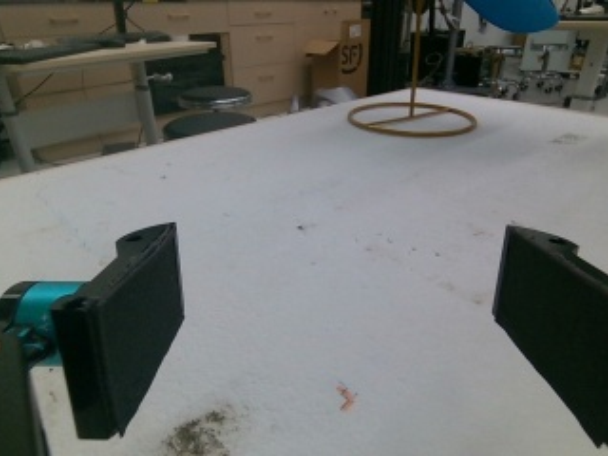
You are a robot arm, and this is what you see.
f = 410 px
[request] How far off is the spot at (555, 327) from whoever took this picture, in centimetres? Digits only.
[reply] 8.2
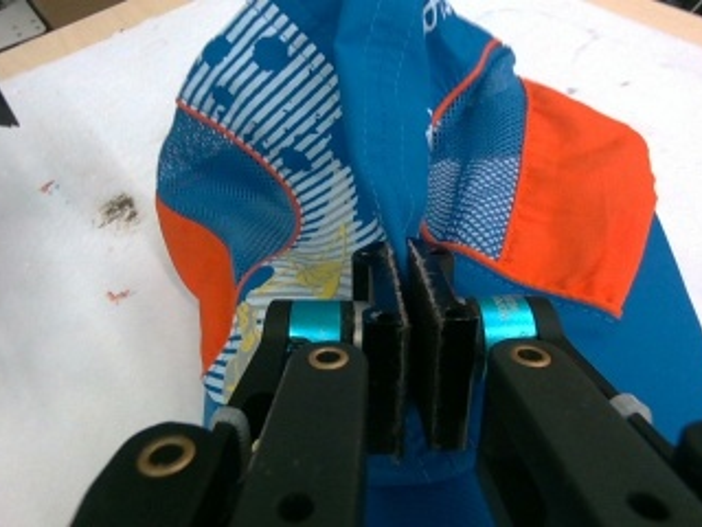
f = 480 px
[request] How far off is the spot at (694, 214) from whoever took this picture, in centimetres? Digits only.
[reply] 22.3
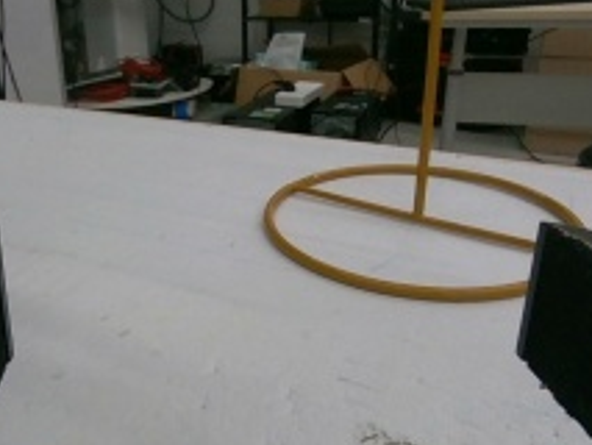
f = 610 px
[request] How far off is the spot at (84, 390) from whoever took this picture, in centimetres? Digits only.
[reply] 19.7
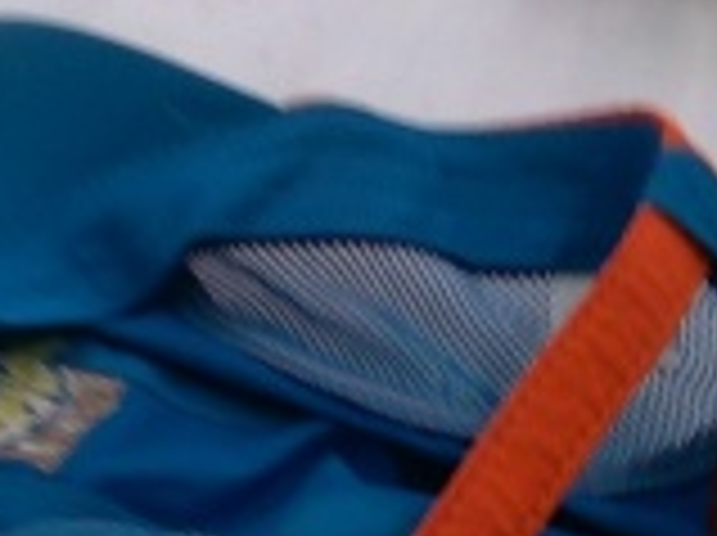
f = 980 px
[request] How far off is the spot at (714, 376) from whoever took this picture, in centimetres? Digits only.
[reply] 17.8
